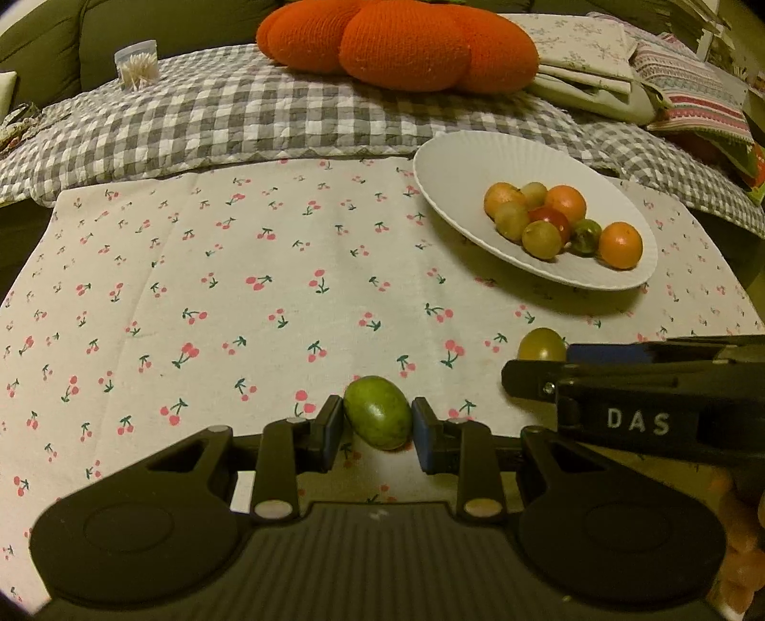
Operator: I'm wondering how far the cherry-print cloth at pixel x=168, y=309 is from the white ribbed plate at pixel x=458, y=165. A rough figure will do. Answer in a sentence.
Robot: The distance separating the white ribbed plate at pixel x=458, y=165 and the cherry-print cloth at pixel x=168, y=309 is roughly 25 cm.
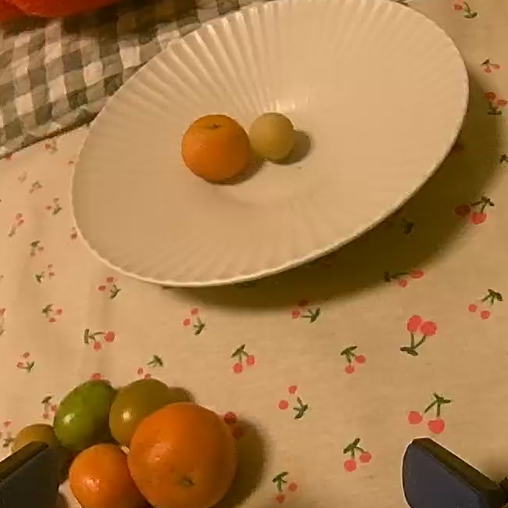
Operator: I'm wondering how far the yellow-green fruit at pixel x=142, y=396 is from the small orange at pixel x=216, y=142. A rough figure will do. Answer in a sentence.
Robot: The distance separating the small orange at pixel x=216, y=142 and the yellow-green fruit at pixel x=142, y=396 is roughly 14 cm.
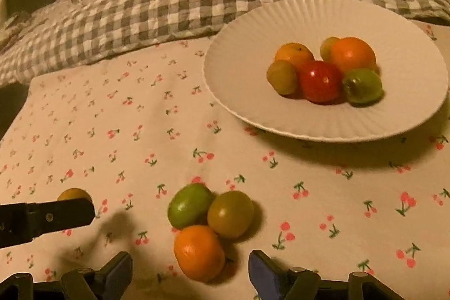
Operator: I'm wondering how far the orange fruit at pixel x=198, y=251 is from the plate at pixel x=240, y=55. A rough figure will do. Answer in a sentence.
Robot: The distance separating the plate at pixel x=240, y=55 and the orange fruit at pixel x=198, y=251 is roughly 19 cm.
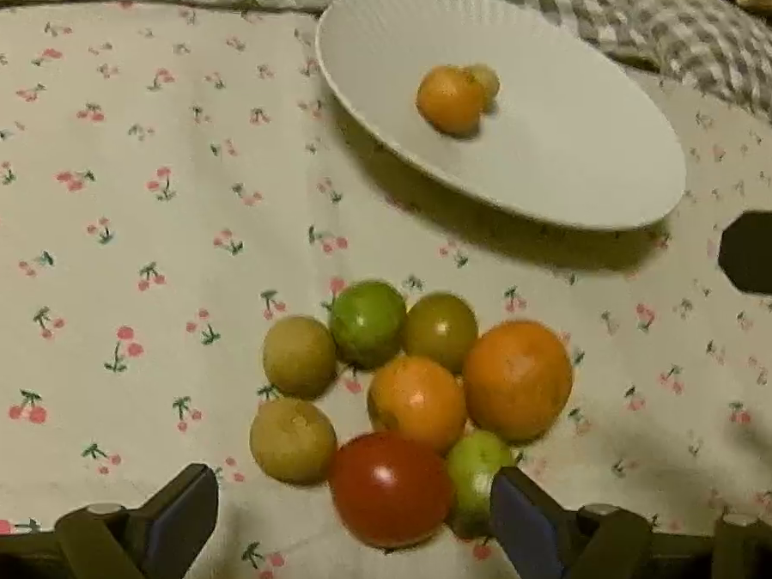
Operator: I'm wondering how far the white plate at pixel x=577, y=147 is from the red tomato at pixel x=391, y=488. A rough figure will do. Answer in a sentence.
Robot: The distance separating the red tomato at pixel x=391, y=488 and the white plate at pixel x=577, y=147 is roughly 25 cm.
